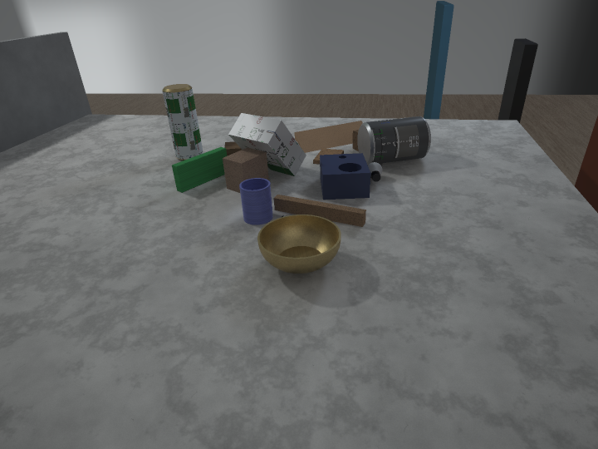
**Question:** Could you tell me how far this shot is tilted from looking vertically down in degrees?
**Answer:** 60

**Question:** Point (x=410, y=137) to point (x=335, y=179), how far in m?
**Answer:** 0.18

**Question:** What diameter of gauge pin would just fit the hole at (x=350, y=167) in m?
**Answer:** 0.04

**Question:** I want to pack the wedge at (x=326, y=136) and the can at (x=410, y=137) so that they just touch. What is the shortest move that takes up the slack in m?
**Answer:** 0.08

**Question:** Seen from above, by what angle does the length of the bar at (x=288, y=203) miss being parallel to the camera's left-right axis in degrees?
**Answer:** 25

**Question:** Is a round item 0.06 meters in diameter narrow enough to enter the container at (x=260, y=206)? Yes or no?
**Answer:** no

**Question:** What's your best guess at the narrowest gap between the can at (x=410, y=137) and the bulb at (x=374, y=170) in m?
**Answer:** 0.02

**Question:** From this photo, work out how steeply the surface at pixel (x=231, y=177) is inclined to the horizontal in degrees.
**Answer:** 90

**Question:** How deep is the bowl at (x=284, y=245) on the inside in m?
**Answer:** 0.03

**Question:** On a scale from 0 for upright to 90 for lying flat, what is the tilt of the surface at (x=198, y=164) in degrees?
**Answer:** 1

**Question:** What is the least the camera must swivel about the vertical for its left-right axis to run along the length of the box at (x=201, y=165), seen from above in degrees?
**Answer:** 49

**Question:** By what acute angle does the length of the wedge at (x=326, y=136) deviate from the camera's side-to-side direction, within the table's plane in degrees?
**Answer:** 24

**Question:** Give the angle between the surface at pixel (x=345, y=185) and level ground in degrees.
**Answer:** 90

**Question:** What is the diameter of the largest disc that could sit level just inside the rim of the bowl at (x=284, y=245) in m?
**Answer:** 0.09

